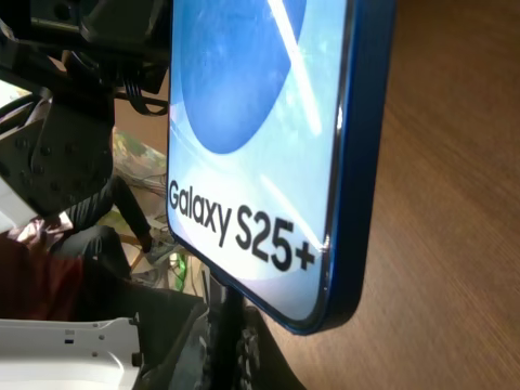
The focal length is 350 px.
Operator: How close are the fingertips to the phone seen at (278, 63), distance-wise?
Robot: Looks like 2.7 inches.
